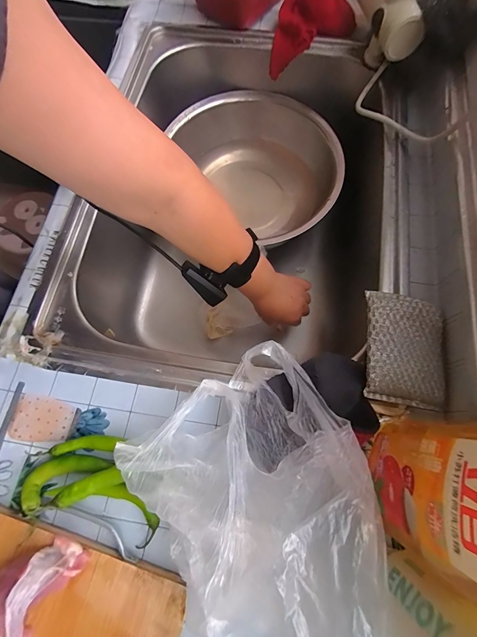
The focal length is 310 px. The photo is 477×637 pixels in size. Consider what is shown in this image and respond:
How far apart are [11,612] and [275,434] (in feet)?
0.84

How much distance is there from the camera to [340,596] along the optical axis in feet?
0.71

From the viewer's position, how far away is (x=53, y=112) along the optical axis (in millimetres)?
188

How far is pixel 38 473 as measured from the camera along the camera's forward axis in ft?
1.03

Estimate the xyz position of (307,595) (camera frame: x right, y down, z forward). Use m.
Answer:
(0.051, 0.204, 0.229)

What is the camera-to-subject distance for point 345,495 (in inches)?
9.24

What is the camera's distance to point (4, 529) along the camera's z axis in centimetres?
29.5

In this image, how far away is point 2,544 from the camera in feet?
0.95

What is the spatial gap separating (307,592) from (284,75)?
74.6 centimetres

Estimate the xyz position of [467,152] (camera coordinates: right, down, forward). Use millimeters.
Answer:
(277, -201, 368)

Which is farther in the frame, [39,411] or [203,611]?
[39,411]

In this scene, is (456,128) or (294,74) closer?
(456,128)

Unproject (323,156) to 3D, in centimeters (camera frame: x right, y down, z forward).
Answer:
(16.2, -30.9, 57.7)

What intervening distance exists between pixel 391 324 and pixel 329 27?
533 millimetres

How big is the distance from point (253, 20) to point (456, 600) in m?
0.85

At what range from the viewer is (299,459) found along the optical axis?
0.848 ft

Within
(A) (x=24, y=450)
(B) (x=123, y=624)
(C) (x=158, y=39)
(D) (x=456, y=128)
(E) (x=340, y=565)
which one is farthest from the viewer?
(C) (x=158, y=39)

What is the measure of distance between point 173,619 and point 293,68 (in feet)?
2.63

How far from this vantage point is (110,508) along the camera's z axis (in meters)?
0.32

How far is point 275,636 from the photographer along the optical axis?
0.772 ft

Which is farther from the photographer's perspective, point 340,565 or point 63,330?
point 63,330

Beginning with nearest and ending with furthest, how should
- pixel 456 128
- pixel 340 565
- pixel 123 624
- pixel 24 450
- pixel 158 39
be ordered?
pixel 340 565 < pixel 123 624 < pixel 24 450 < pixel 456 128 < pixel 158 39

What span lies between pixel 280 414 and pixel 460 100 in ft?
1.52
